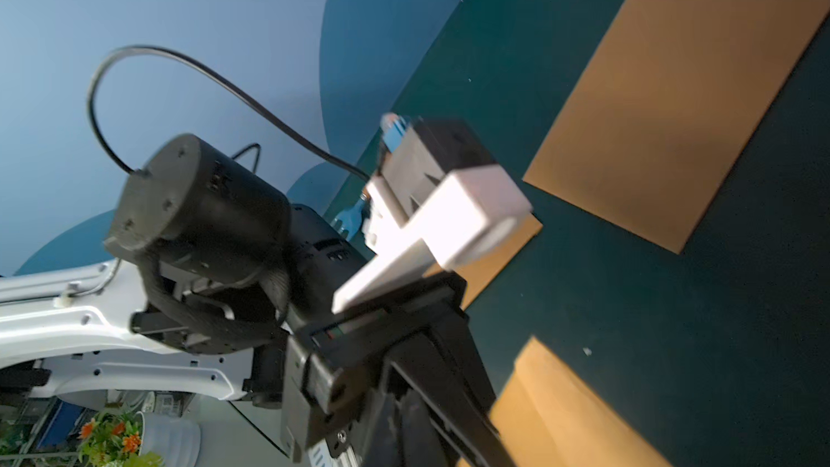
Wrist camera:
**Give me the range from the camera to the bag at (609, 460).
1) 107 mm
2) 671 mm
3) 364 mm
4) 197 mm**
1

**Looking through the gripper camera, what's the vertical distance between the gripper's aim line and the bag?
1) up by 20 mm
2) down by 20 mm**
2

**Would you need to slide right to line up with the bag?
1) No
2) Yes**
2

